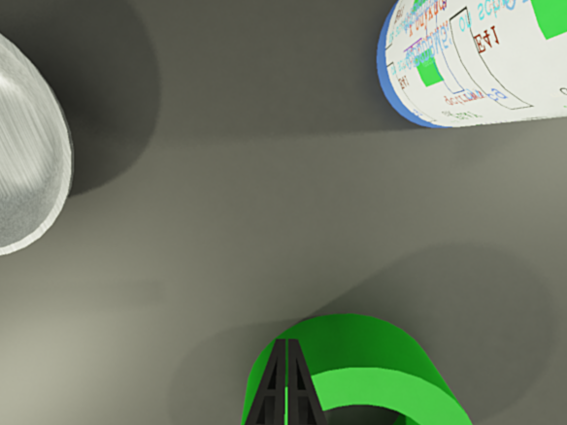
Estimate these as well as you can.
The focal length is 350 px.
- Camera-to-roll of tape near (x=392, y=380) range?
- 14.7 centimeters
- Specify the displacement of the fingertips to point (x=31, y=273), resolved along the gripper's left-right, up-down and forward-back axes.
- 13.8 centimeters to the left / 0.3 centimeters up / 7.0 centimeters forward
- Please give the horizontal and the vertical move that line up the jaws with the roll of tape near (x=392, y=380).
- 4.5 centimeters to the right / 2.8 centimeters down
